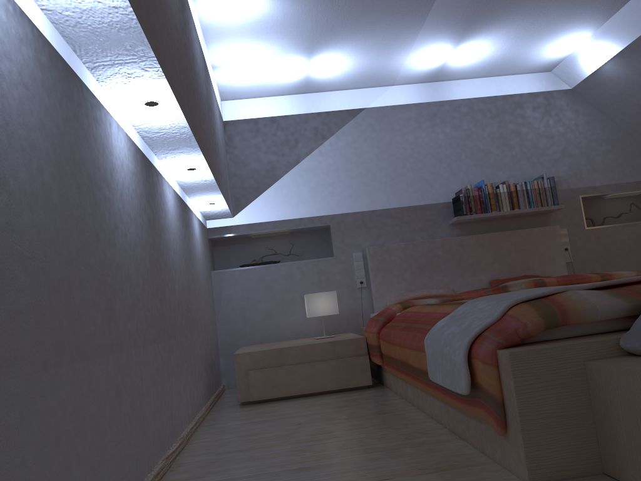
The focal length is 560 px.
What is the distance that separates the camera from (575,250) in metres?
4.77

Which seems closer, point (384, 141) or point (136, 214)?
point (136, 214)

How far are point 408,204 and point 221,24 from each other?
6.94ft

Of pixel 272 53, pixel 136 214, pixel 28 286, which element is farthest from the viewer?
pixel 272 53

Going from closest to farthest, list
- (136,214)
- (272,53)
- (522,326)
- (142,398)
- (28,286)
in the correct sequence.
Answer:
1. (28,286)
2. (522,326)
3. (142,398)
4. (136,214)
5. (272,53)

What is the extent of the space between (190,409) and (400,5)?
2.73m

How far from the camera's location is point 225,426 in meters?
2.89

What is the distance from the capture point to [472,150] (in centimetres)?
482

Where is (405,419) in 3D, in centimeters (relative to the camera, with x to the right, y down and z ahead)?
(38, 81, 251)

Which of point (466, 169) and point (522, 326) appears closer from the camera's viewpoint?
point (522, 326)

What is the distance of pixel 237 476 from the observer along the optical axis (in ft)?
6.33

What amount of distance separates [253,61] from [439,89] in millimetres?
1733

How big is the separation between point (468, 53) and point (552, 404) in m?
3.47

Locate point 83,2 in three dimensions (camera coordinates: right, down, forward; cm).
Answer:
(-60, -60, 140)

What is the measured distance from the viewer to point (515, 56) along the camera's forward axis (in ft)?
14.9

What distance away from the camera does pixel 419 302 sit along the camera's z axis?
3.51 metres

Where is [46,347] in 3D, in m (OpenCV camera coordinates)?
(-0.60, 0.23, 1.22)

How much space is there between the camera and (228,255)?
4.84m

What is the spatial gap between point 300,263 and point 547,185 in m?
2.15

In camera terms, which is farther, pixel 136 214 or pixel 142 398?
pixel 136 214

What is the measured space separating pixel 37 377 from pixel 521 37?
4133mm

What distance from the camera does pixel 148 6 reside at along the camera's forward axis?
5.52ft

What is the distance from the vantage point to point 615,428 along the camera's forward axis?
1445 mm
